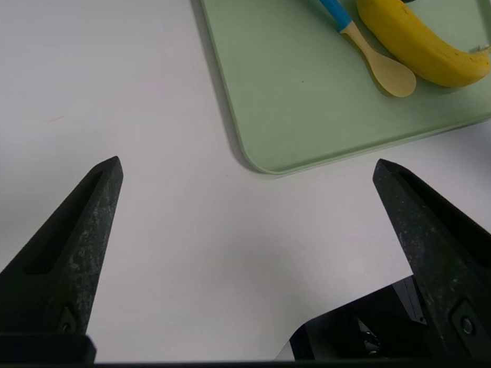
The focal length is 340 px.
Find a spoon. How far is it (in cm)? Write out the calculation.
Location: (395, 77)
Endpoints: (326, 9), (411, 93)
Size in pixels = √((411 − 326)² + (93 − 9)²) = 120 px
Physical size ≈ 13.0 cm
Depth = focal length × physical size / size in pixels = 340 × 13.0 / 120 = 36.8 cm
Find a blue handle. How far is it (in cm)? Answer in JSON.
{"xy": [343, 17], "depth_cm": 35.0}
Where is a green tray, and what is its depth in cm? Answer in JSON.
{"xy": [315, 116], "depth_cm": 34.5}
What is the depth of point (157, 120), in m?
0.303
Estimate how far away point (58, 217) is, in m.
0.091
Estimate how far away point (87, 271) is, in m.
0.092
